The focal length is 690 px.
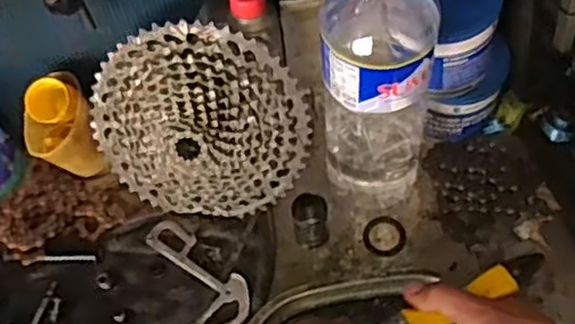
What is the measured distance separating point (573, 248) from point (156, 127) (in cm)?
40.2

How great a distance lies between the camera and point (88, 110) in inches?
25.51

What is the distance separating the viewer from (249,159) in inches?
25.05

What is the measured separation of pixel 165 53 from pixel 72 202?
7.43 inches

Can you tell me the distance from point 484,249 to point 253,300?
22.2cm

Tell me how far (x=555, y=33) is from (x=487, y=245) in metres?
0.212

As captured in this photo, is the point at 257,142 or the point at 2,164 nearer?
the point at 257,142

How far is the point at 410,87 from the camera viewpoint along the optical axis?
19.64 inches

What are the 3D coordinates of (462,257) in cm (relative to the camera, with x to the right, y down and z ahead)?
(16.8, 9.0, 65.1)

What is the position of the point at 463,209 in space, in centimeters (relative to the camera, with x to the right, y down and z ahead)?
(17.4, 4.6, 66.8)

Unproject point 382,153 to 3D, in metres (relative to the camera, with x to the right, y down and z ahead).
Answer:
(0.094, -0.009, 0.672)

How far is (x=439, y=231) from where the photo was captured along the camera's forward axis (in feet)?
2.179

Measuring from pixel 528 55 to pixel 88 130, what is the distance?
0.420 meters

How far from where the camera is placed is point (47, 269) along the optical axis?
2.209ft

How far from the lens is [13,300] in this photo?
2.173 ft

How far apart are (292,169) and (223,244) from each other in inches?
3.89

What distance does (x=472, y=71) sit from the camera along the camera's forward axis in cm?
61.3

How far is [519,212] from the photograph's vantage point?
656 millimetres

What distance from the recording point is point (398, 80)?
492mm
